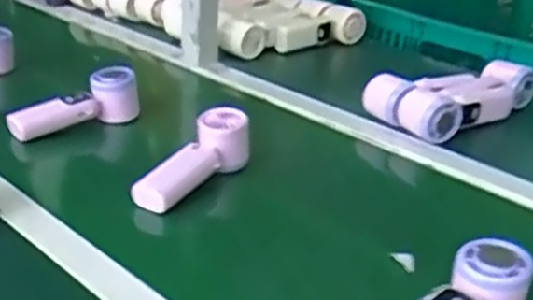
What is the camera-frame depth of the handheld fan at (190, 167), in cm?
76.4
